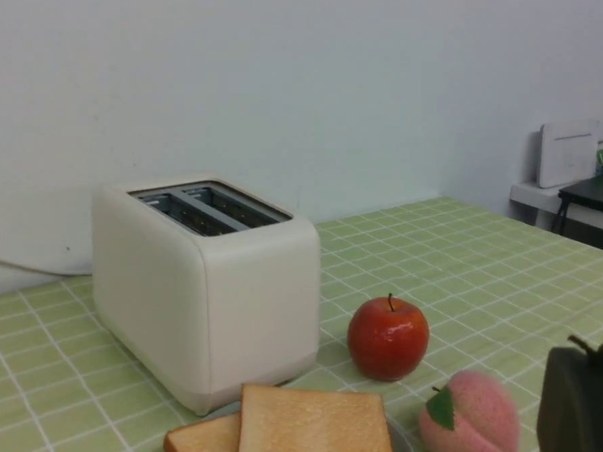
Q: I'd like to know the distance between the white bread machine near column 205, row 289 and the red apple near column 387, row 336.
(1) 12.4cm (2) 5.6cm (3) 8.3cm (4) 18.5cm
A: 4
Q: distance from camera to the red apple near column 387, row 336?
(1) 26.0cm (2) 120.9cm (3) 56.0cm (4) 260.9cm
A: 3
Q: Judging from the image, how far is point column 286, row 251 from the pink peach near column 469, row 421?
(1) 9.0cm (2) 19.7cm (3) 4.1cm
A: 2
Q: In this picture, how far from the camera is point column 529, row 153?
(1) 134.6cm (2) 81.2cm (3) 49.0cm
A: 1
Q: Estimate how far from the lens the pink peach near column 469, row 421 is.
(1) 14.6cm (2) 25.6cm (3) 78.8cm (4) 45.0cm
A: 4
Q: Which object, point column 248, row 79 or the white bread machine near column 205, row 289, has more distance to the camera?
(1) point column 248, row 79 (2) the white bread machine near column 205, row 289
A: 1
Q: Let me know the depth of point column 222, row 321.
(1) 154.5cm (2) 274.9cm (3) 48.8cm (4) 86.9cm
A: 3
